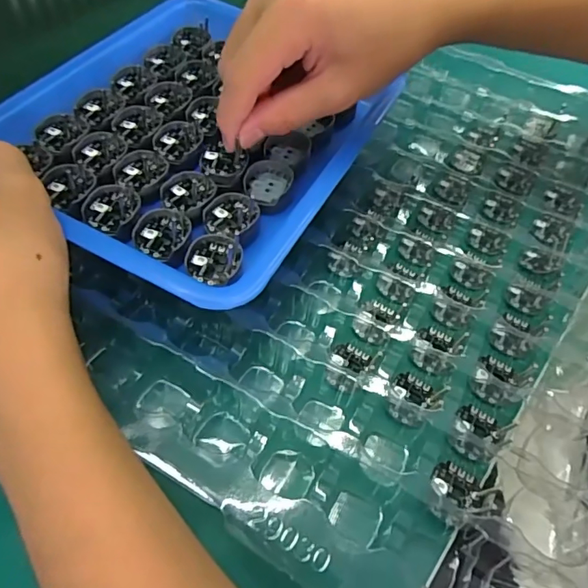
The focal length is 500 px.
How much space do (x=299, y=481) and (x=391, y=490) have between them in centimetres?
3.9

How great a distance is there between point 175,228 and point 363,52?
0.118m

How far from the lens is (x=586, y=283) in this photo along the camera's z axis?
274mm

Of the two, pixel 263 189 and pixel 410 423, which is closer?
pixel 410 423

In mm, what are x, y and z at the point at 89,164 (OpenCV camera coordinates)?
(-107, -67, 259)

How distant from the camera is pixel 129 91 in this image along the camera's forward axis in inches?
11.74

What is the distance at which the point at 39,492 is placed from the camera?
0.141 metres

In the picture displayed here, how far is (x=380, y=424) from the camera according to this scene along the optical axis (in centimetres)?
22.5

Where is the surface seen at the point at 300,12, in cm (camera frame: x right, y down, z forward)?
(0.3, -11.6, 20.4)

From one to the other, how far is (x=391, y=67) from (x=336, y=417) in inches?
6.45

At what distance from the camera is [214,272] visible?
0.227 m

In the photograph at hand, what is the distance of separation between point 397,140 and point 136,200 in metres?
0.189

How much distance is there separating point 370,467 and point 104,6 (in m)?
1.180

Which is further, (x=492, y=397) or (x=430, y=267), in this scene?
(x=430, y=267)

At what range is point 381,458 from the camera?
215 mm

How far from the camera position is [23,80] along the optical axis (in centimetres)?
103.6

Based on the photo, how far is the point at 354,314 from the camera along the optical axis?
10.21 inches

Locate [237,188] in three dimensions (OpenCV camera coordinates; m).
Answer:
(-0.030, -0.056, 0.264)

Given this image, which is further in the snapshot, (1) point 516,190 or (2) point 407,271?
(1) point 516,190

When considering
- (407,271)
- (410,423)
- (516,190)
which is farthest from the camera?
(516,190)

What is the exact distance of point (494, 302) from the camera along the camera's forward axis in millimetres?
254

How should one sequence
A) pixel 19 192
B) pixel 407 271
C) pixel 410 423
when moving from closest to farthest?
pixel 19 192 → pixel 410 423 → pixel 407 271

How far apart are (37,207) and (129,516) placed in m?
0.125
